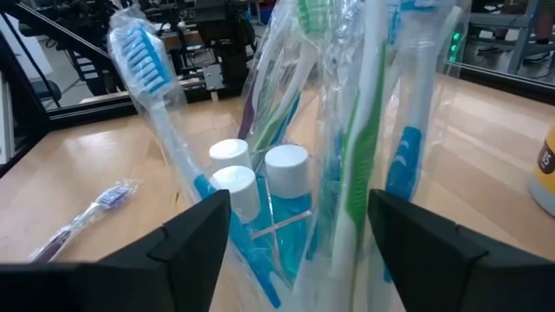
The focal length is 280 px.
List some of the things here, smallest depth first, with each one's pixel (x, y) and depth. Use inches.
- blue white toothbrush: [139, 55], 3.8 in
- blue white toothbrush: [402, 180], 3.8 in
- blue bottle white cap: [240, 181], 5.1 in
- blue bottle white cap: [286, 165], 5.5 in
- blue bottle white cap: [224, 153], 5.9 in
- yellow bottle: [542, 185], 8.4 in

